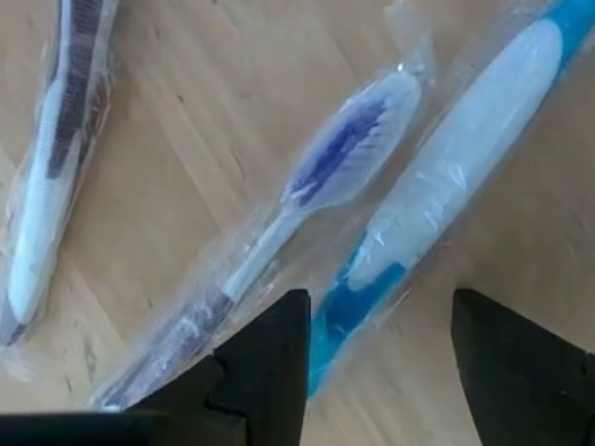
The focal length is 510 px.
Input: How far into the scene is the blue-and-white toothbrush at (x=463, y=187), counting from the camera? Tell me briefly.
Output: Around 3.7 in.
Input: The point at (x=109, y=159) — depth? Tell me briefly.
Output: Roughly 5.1 in from the viewpoint.
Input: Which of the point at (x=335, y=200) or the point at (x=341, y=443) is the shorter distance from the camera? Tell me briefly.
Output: The point at (x=335, y=200).
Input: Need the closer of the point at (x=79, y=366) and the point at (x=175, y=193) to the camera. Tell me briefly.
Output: I'd say the point at (x=175, y=193).
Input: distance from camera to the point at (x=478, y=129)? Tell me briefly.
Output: That's 3.6 in.
